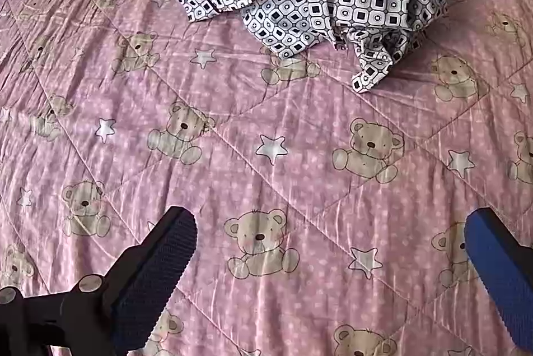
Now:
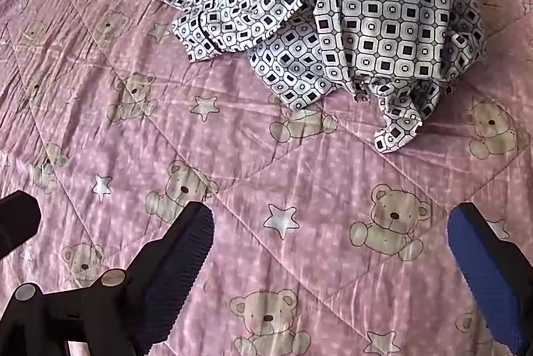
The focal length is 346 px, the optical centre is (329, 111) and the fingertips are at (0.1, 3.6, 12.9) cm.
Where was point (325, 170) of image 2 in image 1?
[310, 107]
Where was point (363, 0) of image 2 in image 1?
out of view
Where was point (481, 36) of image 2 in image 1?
out of view
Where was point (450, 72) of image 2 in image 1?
[416, 23]
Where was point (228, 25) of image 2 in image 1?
out of view
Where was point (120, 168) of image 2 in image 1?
[123, 112]
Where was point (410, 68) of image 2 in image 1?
[381, 17]
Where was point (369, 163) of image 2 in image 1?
[347, 101]
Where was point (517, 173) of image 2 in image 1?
[479, 114]
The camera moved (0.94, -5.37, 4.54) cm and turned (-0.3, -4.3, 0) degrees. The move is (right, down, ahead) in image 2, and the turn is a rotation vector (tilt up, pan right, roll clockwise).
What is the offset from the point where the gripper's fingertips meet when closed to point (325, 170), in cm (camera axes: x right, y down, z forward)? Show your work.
In image 1: (310, 107)
Lens distortion: small
With the camera's turn undone = (310, 107) rotated by (0.3, 4.3, 0) degrees = (336, 105)
Parallax in y = 105 - 170 = -65 px
Pixels from centre = 105 - 111 = -6 px
Depth = (focal length * move down - pixels from centre * move ahead) / parallax = (346 * (-5.37) - (-6) * 4.54) / (-65) = (-1858.02 - (-27.24)) / (-65) = -1830.78 / (-65) = 28.2 cm
Right of the camera = (x - centre x) * depth / focal length = (325 - 329) * 28.2 / 346 = -0.3 cm
Down from the camera = (y - centre y) * depth / focal length = (170 - 111) * 28.2 / 346 = 4.8 cm
Offset = (right, down, depth) - fingertips = (-0.3, 4.8, 28.2) - (0.1, 3.6, 12.9) = (-0.4, 1.2, 15.3) cm
Between the fingers? no
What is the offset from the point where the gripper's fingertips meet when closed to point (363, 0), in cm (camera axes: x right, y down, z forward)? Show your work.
In image 1: out of view, so can't triangulate
Estimated depth: about 23.9 cm
Right of the camera: about 2.5 cm
Down from the camera: about -8.0 cm
Offset = (right, down, depth) - fingertips = (2.5, -8.0, 23.9) - (0.1, 3.6, 12.9) = (2.4, -11.6, 11.0) cm
Between the fingers? no
